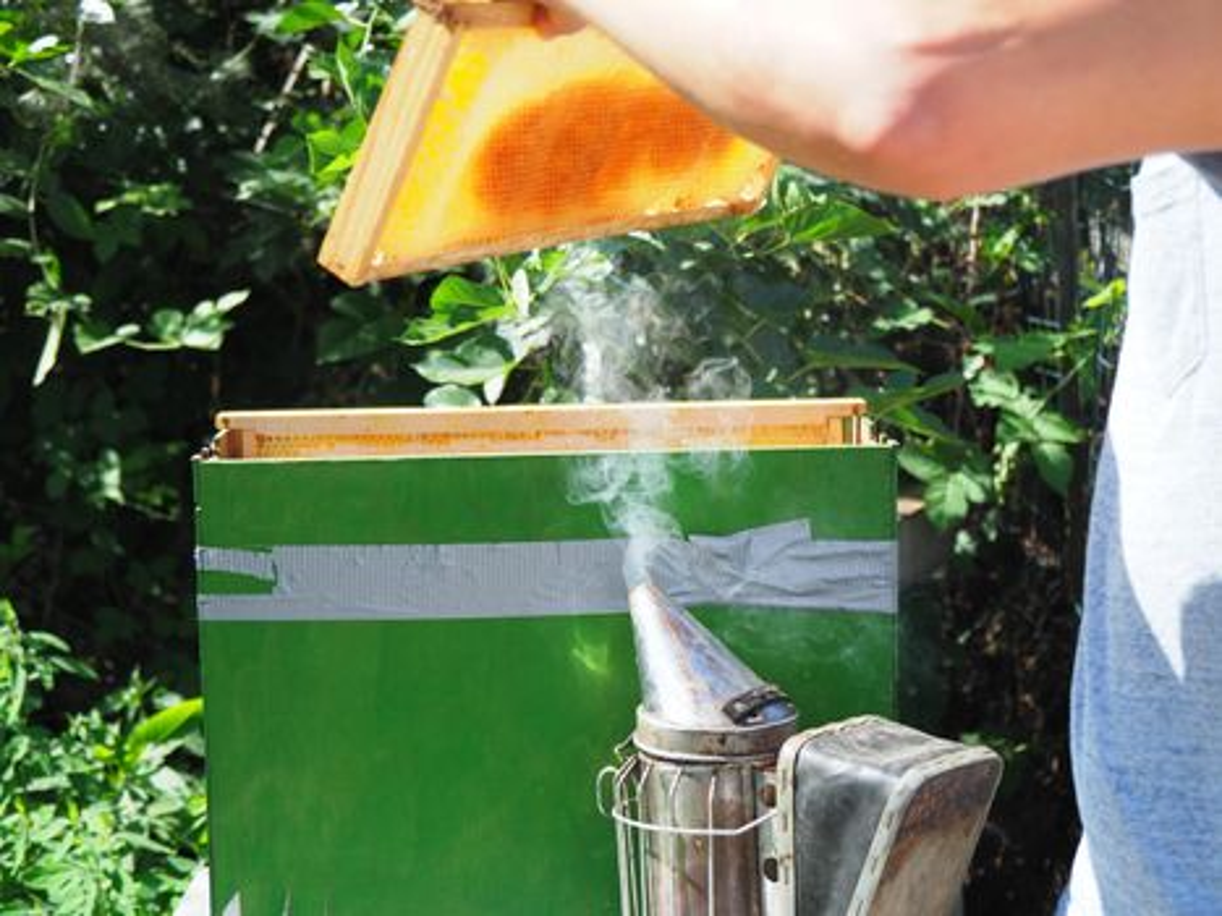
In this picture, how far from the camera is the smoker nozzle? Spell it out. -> six feet
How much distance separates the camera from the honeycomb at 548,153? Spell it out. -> five feet
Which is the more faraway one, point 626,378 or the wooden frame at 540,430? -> point 626,378
